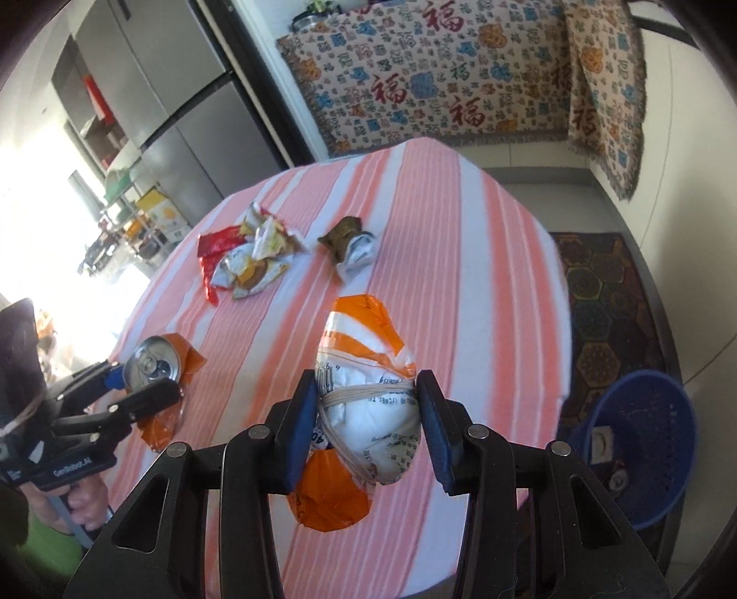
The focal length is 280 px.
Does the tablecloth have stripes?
Yes, the tablecloth has pink and white stripes.
How far does the steel refrigerator at column 184, row 92 lie from the point of view of this shot? In inches, please.
29.7
I'd like the distance from the camera to the spot at pixel column 384, row 201. In inches, please.
12.9
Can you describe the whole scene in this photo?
A gripper holds a crumpled orange and white package over a table with a pink and white striped cloth, where other wrappers are lying. A second gripper on the left, with a hand beneath it, is by a can. Around the table are a grey refrigerator, a patterned cloth with Chinese characters, and a blue basket on the floor.
Out of the spot at pixel column 137, row 169 and the spot at pixel column 601, row 378, which one is the farther away?
spot at pixel column 137, row 169
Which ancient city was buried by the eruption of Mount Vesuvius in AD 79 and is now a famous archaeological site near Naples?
The city was Pompeii.
Need to know the nearer one: the spot at pixel column 442, row 277 or the spot at pixel column 225, row 351.
spot at pixel column 442, row 277
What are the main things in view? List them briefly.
Crumpled wrappers, a can, two grippers, striped tablecloth, patterned cloth, refrigerator, blue basket, floor mat
